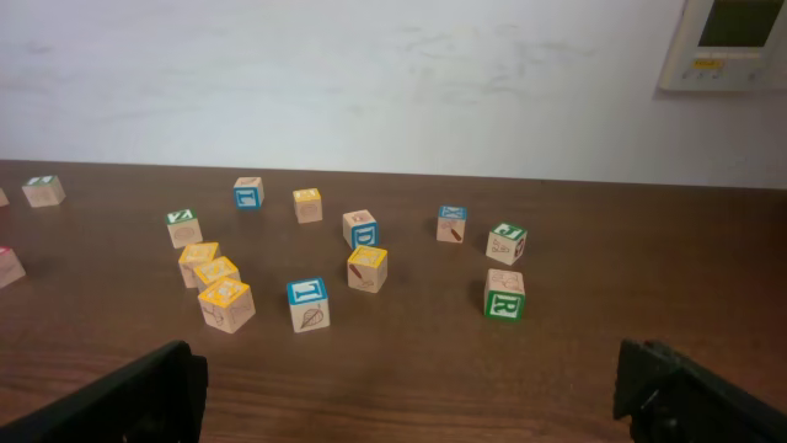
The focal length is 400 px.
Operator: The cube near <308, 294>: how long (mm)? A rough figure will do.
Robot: 42
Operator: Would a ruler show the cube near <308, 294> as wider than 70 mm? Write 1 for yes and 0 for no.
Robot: 0
